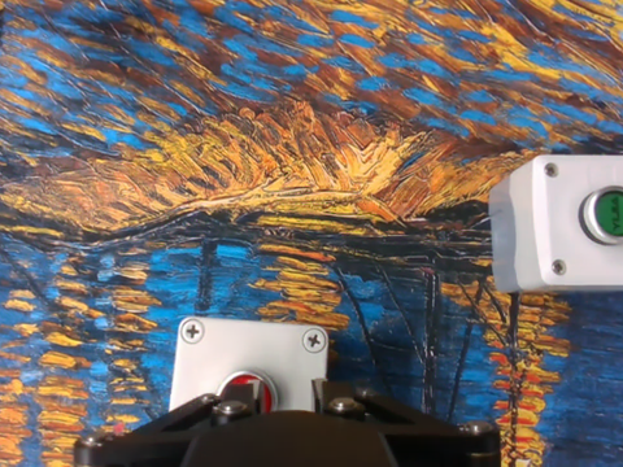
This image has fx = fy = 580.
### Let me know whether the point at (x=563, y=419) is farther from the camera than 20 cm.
Yes.

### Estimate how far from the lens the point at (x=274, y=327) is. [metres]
0.288 m.

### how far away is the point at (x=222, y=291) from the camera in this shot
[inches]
14.7 in.

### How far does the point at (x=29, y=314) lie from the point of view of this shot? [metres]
0.366 m.

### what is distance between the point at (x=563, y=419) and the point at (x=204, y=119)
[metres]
0.297 m.

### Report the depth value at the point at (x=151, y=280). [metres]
0.372 m.

